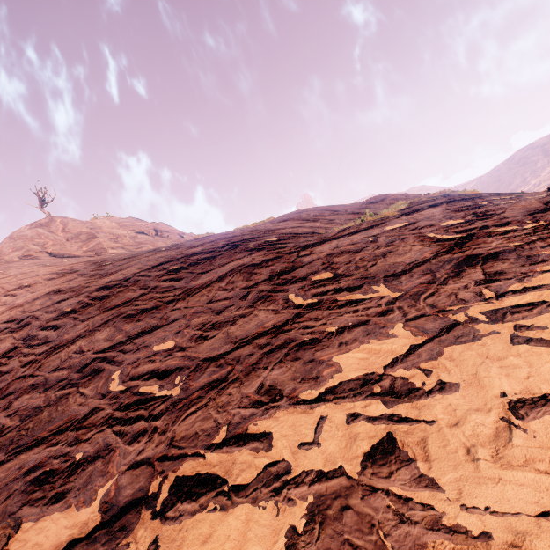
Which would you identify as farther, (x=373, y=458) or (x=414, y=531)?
(x=373, y=458)

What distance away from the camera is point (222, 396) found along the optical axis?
297cm

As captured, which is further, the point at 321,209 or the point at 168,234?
the point at 168,234

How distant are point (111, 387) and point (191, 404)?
1.81 meters

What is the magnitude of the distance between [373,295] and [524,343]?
78.5 inches

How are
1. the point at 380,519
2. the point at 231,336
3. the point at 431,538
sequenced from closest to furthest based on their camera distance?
1. the point at 431,538
2. the point at 380,519
3. the point at 231,336

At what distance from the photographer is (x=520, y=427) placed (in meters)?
1.51

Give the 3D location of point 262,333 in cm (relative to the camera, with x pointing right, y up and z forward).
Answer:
(-18, -83, 402)

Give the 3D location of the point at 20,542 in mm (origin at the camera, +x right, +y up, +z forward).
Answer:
(-1955, -2058, 2155)

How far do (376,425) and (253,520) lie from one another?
3.12ft

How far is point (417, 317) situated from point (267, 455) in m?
2.08

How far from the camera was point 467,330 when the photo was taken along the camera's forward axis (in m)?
2.50

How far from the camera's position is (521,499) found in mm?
1208

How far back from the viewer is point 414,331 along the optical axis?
2.80m

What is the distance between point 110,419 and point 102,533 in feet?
5.15

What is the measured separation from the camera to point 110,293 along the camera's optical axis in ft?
25.9

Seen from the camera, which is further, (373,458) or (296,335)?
(296,335)

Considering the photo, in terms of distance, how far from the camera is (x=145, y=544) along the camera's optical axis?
1.72 m

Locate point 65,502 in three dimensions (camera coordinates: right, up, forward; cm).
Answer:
(-178, -194, 238)

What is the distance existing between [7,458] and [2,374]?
3.29 meters

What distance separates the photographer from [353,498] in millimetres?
1493

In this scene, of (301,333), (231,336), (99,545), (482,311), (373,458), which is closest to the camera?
(373,458)

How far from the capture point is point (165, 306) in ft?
20.2
